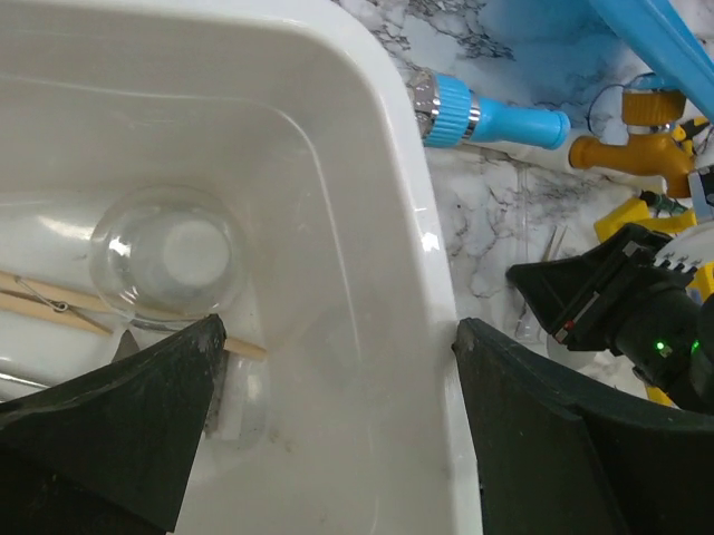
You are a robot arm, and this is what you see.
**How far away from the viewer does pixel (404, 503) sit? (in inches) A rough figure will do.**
7 inches from the camera.

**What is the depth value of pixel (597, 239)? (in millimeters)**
The depth is 467 millimeters.

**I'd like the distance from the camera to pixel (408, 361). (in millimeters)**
157 millimeters.

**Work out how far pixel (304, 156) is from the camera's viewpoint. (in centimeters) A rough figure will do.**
Approximately 18 centimeters.

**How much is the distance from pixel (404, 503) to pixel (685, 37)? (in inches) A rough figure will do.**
My estimate is 11 inches.

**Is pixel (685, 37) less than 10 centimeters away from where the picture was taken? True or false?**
false

